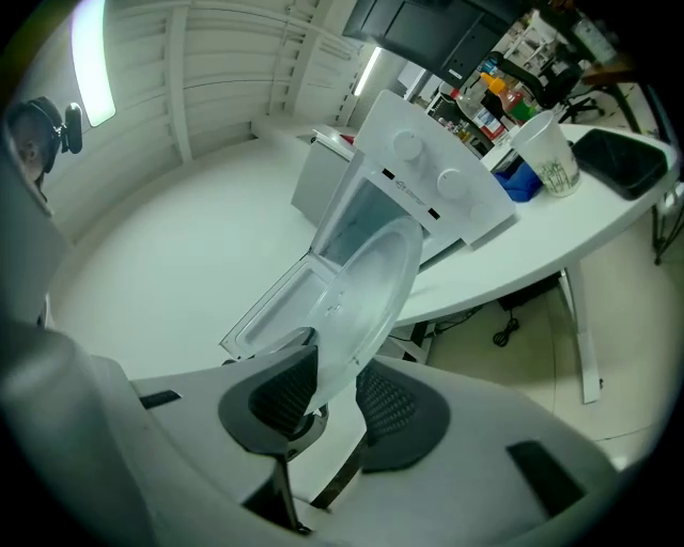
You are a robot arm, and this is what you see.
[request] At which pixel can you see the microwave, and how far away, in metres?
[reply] (429, 192), 0.209 meters
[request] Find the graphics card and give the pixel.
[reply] I can't spot any graphics card.
